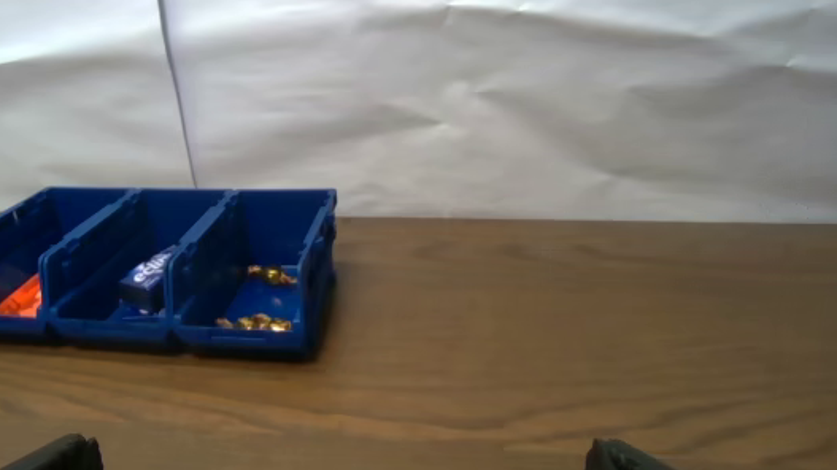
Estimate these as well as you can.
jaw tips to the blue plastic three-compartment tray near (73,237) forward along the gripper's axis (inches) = 11.6
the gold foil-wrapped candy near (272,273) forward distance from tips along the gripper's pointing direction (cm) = 35.8
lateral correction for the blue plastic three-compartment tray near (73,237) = left
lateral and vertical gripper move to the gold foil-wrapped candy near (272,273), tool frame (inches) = 3.1 to the left / 6.0 down
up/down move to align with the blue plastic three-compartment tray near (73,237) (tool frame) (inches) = 3.4 down
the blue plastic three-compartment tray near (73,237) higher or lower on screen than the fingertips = higher
